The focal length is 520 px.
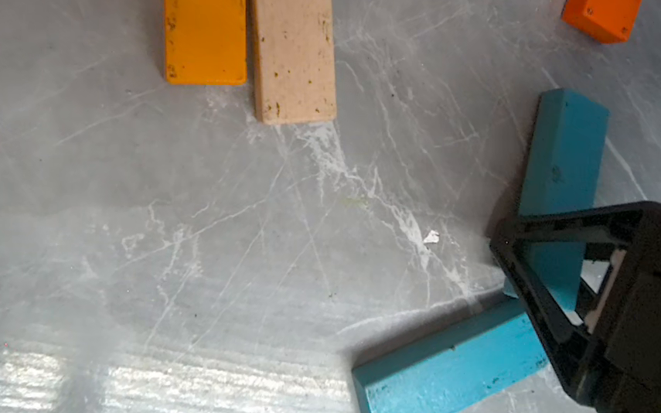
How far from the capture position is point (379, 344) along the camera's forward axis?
0.775ft

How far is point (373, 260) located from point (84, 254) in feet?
0.376

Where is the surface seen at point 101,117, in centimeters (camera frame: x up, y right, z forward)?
(3.0, -8.3, 18.5)

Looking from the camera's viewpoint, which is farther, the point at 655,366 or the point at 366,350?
the point at 366,350

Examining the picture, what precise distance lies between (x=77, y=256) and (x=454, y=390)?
6.45 inches

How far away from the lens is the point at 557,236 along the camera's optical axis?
8.02 inches

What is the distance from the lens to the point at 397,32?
21.6cm

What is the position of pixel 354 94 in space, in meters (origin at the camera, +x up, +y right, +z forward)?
(0.044, 0.010, 0.214)

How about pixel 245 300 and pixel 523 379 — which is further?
pixel 523 379

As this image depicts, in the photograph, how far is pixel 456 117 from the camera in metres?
0.231

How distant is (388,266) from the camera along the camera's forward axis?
23.2cm

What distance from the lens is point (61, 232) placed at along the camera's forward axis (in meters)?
0.187

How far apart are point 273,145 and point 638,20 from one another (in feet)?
0.636

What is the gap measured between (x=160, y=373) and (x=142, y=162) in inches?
3.05

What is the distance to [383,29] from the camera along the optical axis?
0.214 metres

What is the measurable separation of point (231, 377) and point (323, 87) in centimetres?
11.6

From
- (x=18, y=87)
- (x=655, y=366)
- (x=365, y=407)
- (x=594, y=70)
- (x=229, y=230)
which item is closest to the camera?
(x=655, y=366)

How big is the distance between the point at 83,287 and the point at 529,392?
213 mm

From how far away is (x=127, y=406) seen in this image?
0.673ft

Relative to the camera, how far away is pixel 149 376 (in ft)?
0.675

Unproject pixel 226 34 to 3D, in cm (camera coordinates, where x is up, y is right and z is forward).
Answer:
(5.8, -3.8, 18.1)

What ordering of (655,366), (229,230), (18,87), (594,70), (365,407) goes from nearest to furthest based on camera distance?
(655,366)
(18,87)
(229,230)
(365,407)
(594,70)

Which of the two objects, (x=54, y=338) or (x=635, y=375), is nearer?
(x=635, y=375)
